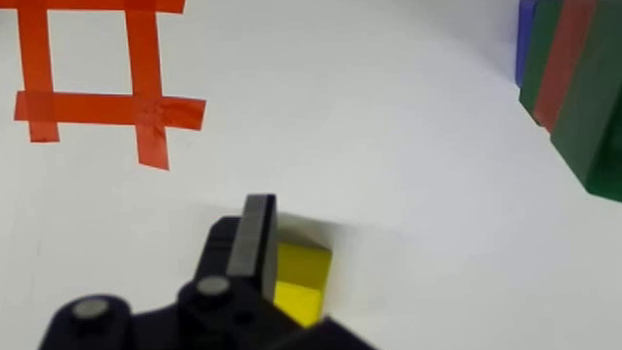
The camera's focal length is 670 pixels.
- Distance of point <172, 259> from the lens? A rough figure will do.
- 0.42m.
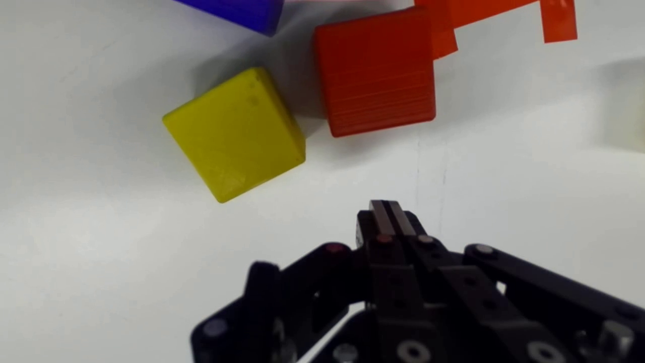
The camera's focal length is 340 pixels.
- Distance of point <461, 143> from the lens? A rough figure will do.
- 0.22m.
